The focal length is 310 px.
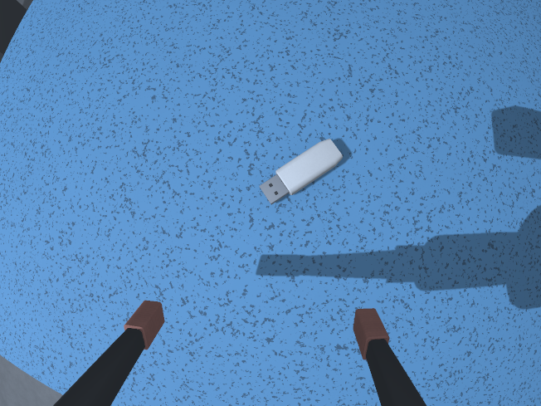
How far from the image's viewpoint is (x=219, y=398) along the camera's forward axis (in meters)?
0.16

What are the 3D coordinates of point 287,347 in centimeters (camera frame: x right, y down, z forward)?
(1.0, 8.3, 16.3)

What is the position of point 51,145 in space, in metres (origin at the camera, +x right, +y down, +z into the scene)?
(-0.167, -0.044, 0.192)

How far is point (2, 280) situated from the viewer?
0.596 feet

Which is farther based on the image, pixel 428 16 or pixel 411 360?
pixel 428 16

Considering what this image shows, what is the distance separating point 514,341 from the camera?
0.15 m

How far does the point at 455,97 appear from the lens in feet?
0.57

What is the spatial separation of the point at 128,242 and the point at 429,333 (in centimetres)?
19.4

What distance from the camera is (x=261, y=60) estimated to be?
0.613ft

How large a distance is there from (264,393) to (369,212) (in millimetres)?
124

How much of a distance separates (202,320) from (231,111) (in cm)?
12.7

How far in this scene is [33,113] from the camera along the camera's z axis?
198 millimetres

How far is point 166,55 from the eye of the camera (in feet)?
0.63

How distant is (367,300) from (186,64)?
190 mm

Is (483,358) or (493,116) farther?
(493,116)

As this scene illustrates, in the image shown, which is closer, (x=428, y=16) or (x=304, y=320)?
(x=304, y=320)

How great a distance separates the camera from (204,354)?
0.17m
